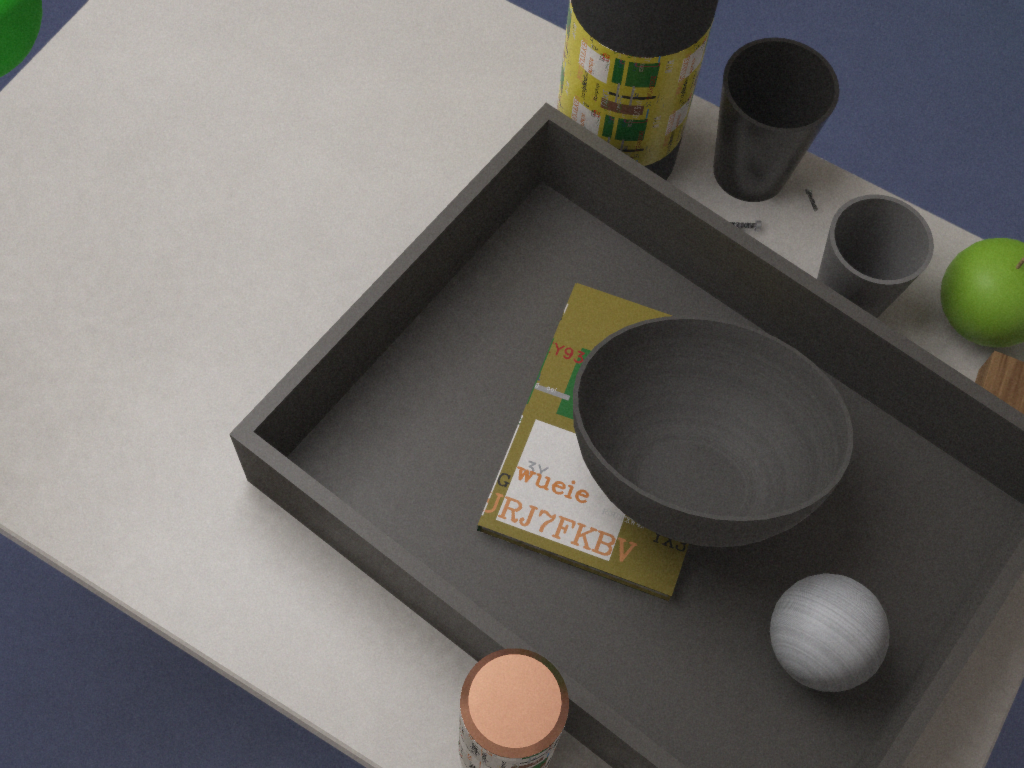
From this vantage point, how far off is the cup at [875, 251]? Roughly is fine. Spell it out.

Eighty-eight centimetres.

Is the spot at [869, 385] or the ball at [829, 632] the nearer one?

The ball at [829, 632].

Which lies at the greater depth: the spot at [559, 41] or the spot at [444, 687]?

The spot at [559, 41].

